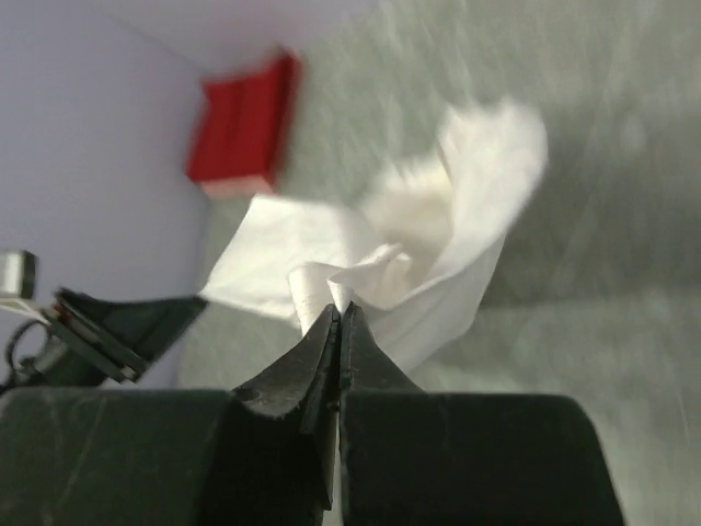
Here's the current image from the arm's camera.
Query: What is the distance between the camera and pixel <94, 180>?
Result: 0.762m
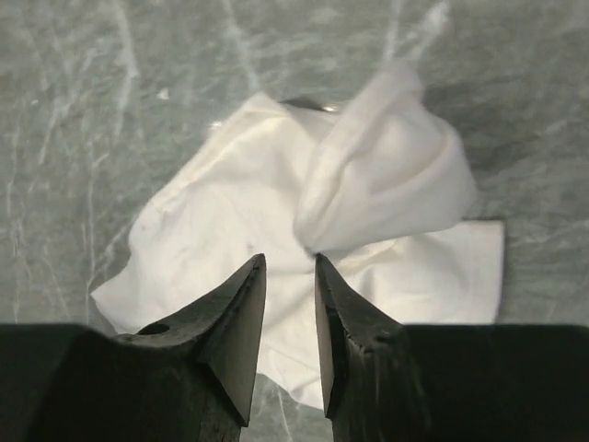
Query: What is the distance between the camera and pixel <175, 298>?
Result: 0.329m
